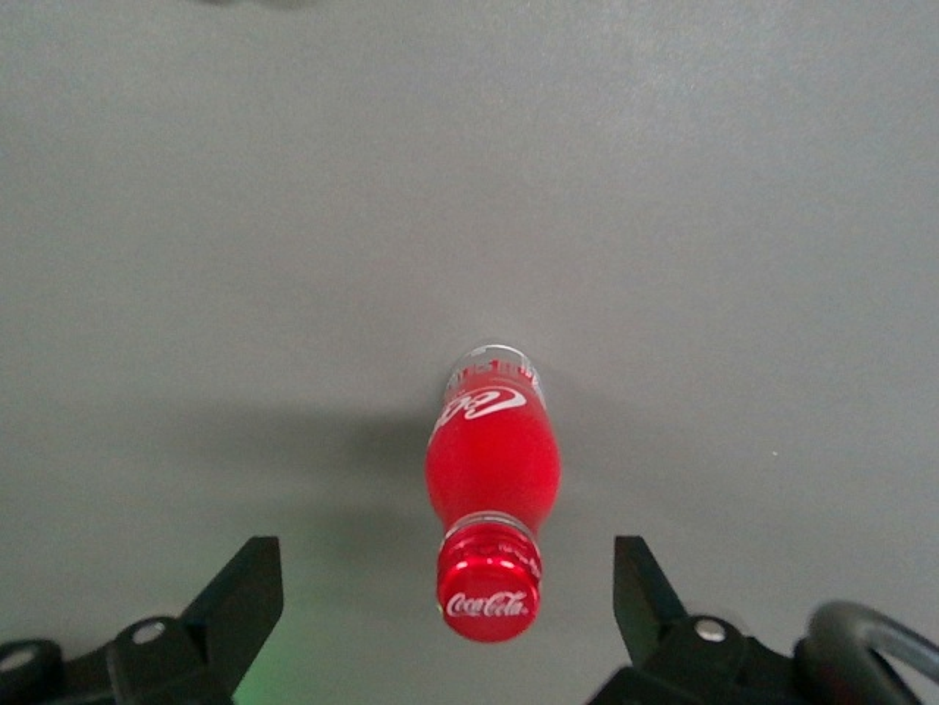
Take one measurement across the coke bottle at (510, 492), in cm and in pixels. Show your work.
True size: about 4.0 cm
Opposite edges: (429, 492), (556, 492)
Apparent size = 556 - 429 = 127 px
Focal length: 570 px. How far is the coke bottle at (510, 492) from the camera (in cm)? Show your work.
Distance from the camera = focal length * true size / apparent size = 570 * 4.0 / 127 = 18.0 cm
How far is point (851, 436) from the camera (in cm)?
32.5
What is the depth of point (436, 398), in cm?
32.1
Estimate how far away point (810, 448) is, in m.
0.326
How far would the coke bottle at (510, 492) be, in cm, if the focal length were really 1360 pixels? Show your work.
Distance from the camera = focal length * true size / apparent size = 1360 * 4.0 / 127 = 42.8 cm
